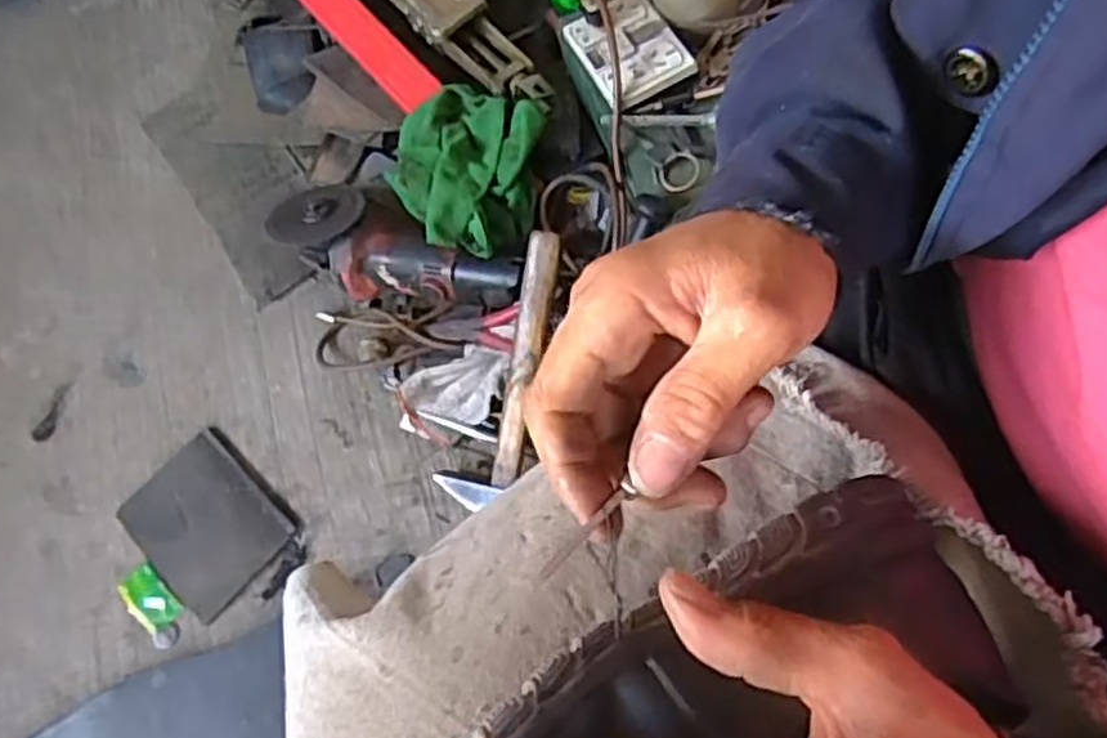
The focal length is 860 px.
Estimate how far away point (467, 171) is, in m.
0.824
